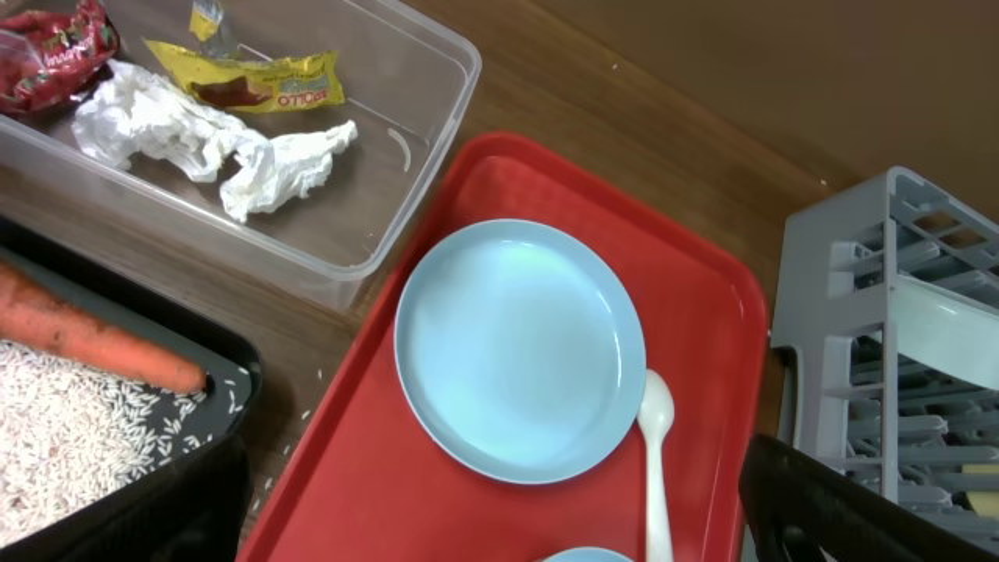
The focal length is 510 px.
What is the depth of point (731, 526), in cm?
36.1
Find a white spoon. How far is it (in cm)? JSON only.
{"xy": [657, 412], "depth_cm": 37.6}
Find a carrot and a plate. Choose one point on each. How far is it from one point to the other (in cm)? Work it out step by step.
Carrot: pixel (42, 322), depth ≈ 26.0 cm
Plate: pixel (522, 344), depth ≈ 36.9 cm
Offset in the image plane ≈ 25.4 cm
Depth offset = 36.9 − 26.0 = 10.9 cm
Total distance = √(offset in the image plane² + depth offset²) = √(25.4² + 10.9²) = 27.6 cm
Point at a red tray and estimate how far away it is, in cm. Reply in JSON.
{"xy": [380, 500], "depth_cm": 30.5}
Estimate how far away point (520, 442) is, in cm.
34.2
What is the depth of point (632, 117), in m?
0.50
